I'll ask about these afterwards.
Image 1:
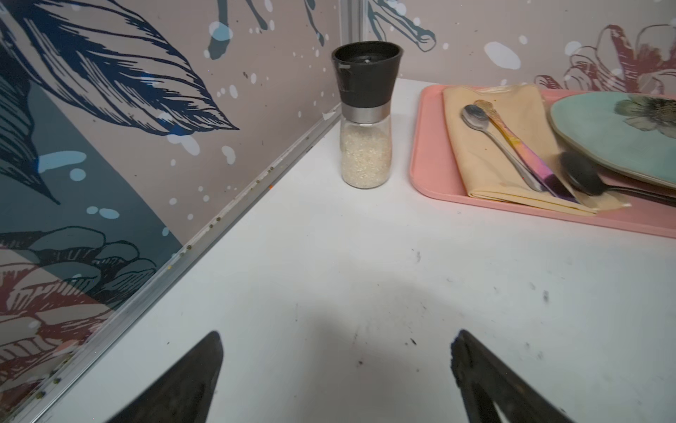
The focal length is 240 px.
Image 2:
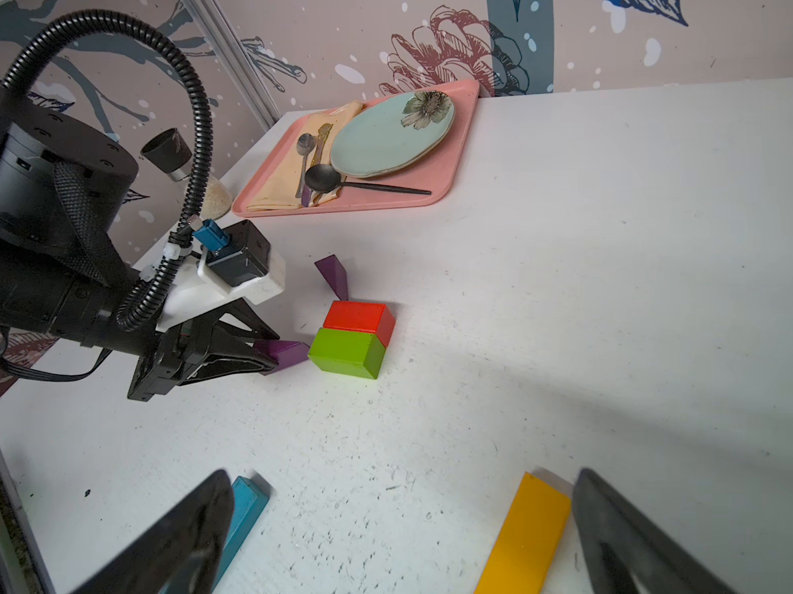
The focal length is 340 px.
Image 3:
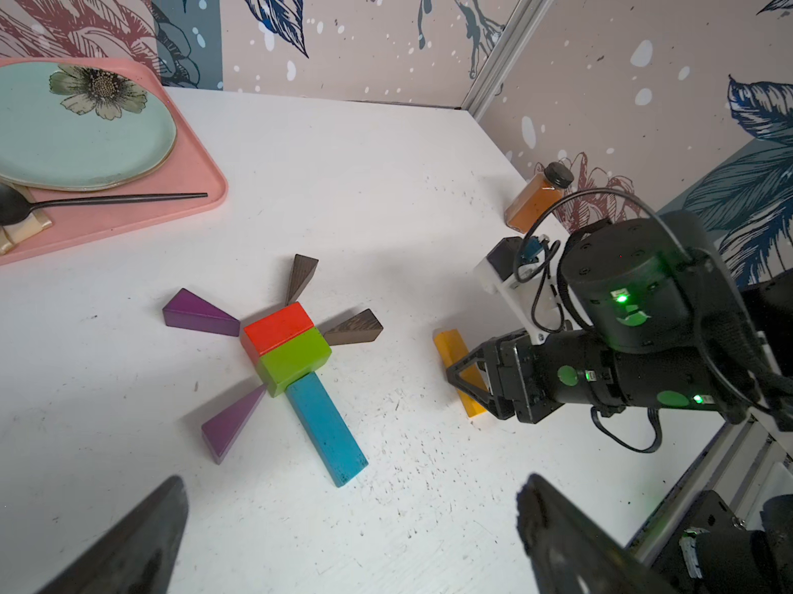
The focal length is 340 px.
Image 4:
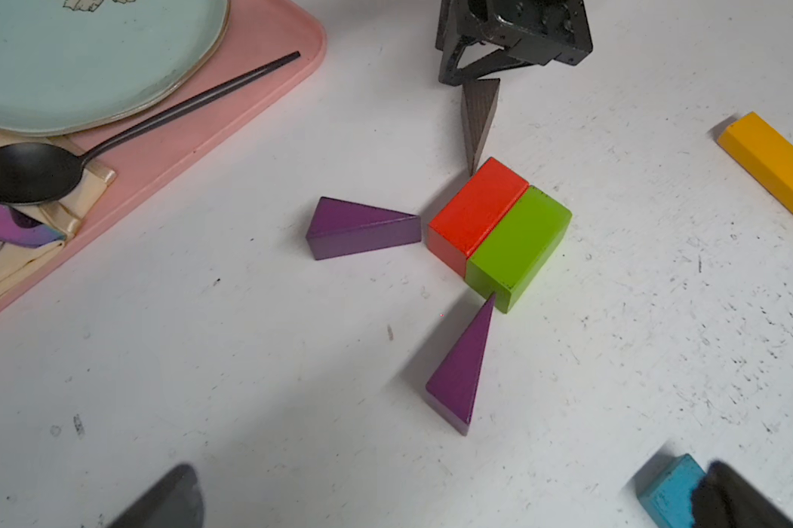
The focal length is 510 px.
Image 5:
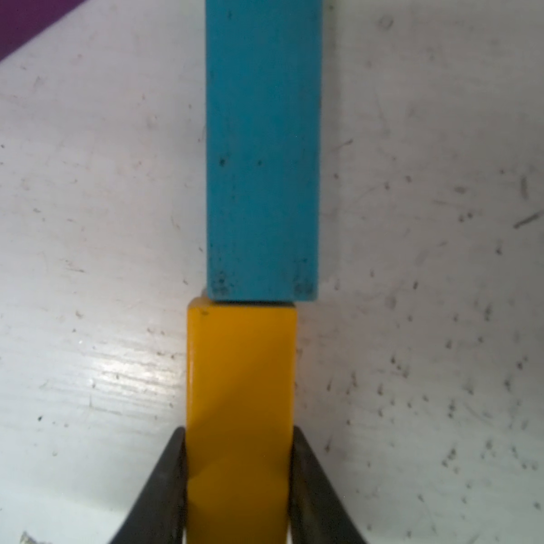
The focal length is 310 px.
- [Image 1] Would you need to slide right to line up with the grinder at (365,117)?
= Yes.
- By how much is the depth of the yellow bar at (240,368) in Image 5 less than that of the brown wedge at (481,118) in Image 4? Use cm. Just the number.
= 24.7
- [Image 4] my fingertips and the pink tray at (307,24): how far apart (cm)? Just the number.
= 36.4
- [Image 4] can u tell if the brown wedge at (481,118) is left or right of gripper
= right
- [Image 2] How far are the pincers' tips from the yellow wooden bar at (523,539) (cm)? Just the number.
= 14.9
